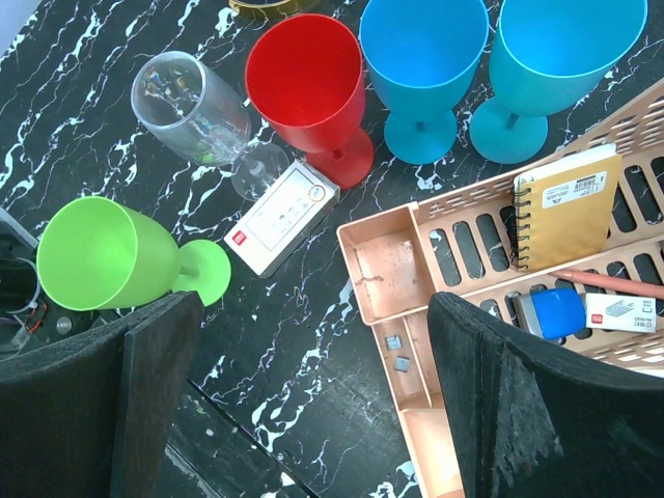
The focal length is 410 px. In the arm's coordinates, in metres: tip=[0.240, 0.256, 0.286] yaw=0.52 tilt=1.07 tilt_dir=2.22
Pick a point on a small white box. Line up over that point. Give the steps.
Small white box: pixel (303, 196)
Going straight down, the gripper lands at: (373, 314)
Gap right in the image ≈ -0.068 m
Gap up in the image ≈ 0.116 m
Image right, in the arm's axes = (cos(yaw), sin(yaw)) = (cos(0.52), sin(0.52)) = (0.868, 0.497)
Image up, in the arm's axes = (-sin(yaw), cos(yaw)) = (-0.497, 0.868)
Move = gap right * image right + gap up * image up = -0.068 * (0.868, 0.497) + 0.116 * (-0.497, 0.868) = (-0.117, 0.067) m
Target = tip + move = (0.240, 0.256) + (-0.117, 0.067) = (0.123, 0.323) m
Distance to move = sqrt((-0.117)^2 + 0.067^2) = 0.135 m
Lined up already (within 0.02 m)? 0.135 >= 0.02, so no
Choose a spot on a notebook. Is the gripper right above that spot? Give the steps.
Notebook: pixel (563, 197)
Going straight down, the gripper lands at: (373, 314)
Gap right in the image ≈ 0.157 m
Gap up in the image ≈ 0.091 m
Image right, in the arm's axes = (cos(yaw), sin(yaw)) = (cos(0.52), sin(0.52)) = (0.868, 0.497)
Image up, in the arm's axes = (-sin(yaw), cos(yaw)) = (-0.497, 0.868)
Move = gap right * image right + gap up * image up = 0.157 * (0.868, 0.497) + 0.091 * (-0.497, 0.868) = (0.091, 0.157) m
Target = tip + move = (0.240, 0.256) + (0.091, 0.157) = (0.331, 0.413) m
Distance to move = sqrt(0.091^2 + 0.157^2) = 0.181 m
Lined up (within 0.02 m)? 0.181 >= 0.02, so no
